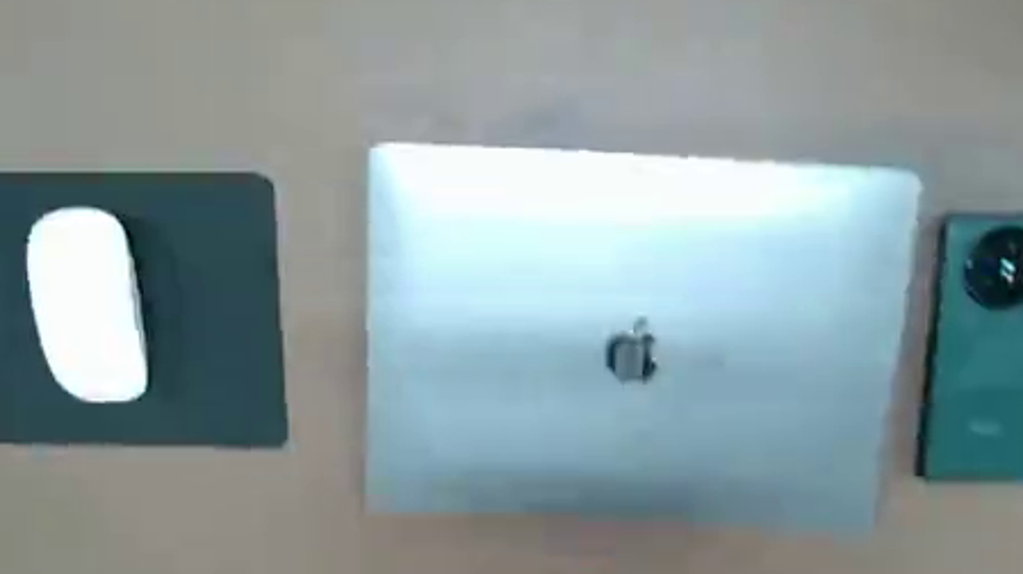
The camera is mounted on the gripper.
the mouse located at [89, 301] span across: 63 mm.
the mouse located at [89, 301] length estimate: 112 mm.
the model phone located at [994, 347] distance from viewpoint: 502 mm.
